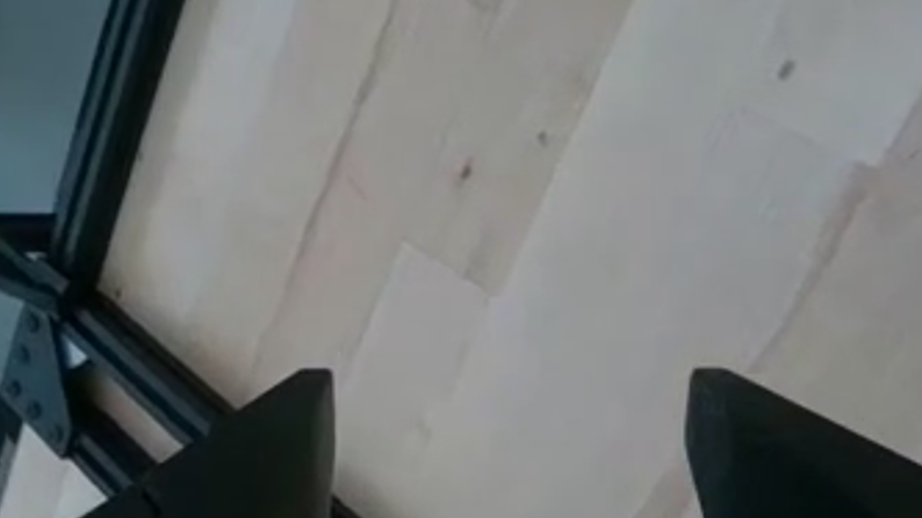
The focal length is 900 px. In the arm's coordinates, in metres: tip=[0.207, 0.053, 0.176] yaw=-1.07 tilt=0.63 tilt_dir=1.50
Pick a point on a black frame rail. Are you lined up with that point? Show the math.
Black frame rail: pixel (31, 253)
Going straight down, the gripper lands at: (803, 307)
Offset right in the picture ≈ -0.371 m
Offset up in the picture ≈ 0.015 m
Picture right, in the arm's axes = (cos(yaw), sin(yaw)) = (cos(-1.07), sin(-1.07)) = (0.480, -0.877)
Picture up, in the arm's axes = (-sin(yaw), cos(yaw)) = (0.877, 0.480)
Move = offset right · picture right + offset up · picture up = -0.371 · (0.480, -0.877) + 0.015 · (0.877, 0.480) = (-0.165, 0.333) m
Target = tip + move = (0.207, 0.053) + (-0.165, 0.333) = (0.042, 0.386) m
Distance to move = √((-0.165)² + 0.333²) = 0.372 m
Lined up (within 0.02 m)? 0.372 ≥ 0.02, so no
